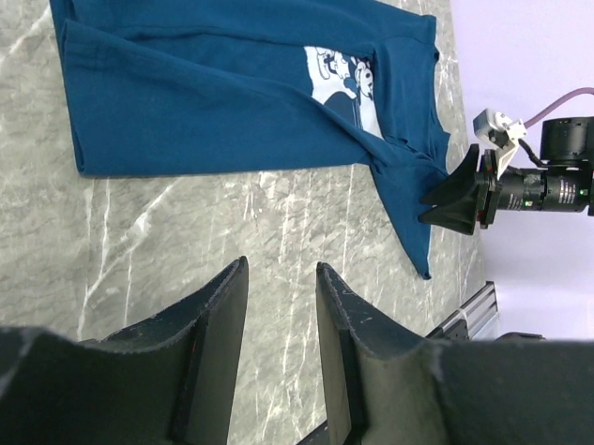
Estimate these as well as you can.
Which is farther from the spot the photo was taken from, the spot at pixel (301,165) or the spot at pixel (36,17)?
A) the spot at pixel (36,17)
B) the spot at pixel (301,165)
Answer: B
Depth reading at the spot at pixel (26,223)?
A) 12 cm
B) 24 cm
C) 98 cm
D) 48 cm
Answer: B
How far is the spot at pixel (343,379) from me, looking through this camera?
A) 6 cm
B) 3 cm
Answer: A
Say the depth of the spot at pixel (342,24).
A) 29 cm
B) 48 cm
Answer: B
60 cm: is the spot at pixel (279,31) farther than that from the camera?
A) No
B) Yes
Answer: A
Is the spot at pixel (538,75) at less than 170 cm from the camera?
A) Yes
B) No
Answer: A
